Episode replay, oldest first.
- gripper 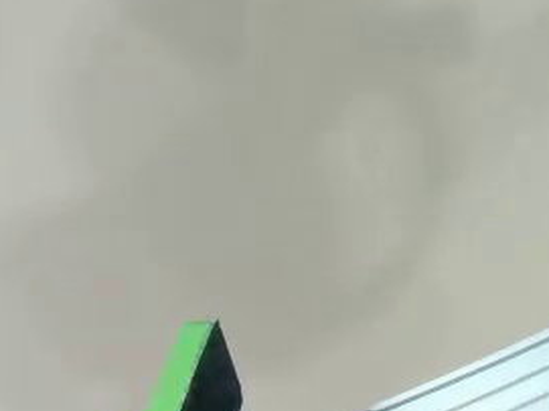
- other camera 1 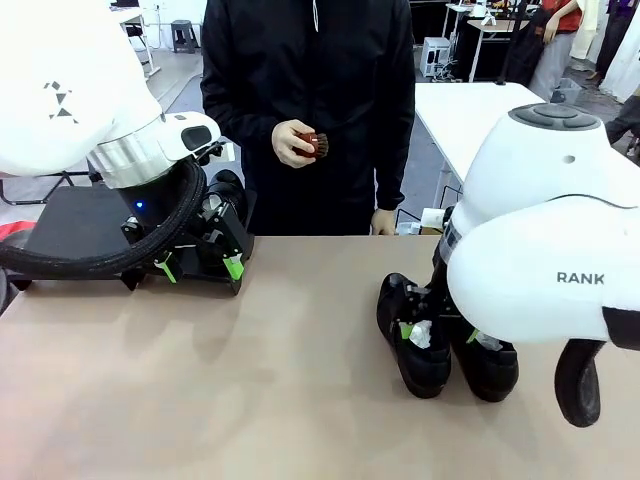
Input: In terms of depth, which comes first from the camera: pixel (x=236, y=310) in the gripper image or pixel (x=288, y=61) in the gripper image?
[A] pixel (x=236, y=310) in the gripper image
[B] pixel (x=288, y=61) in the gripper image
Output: B
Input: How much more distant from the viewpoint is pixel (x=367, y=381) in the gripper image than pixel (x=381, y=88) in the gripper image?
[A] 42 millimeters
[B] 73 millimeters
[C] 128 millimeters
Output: B
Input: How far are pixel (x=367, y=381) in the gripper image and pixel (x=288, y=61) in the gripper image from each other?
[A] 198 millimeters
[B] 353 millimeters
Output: A
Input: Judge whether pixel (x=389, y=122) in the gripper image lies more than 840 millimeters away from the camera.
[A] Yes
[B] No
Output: B
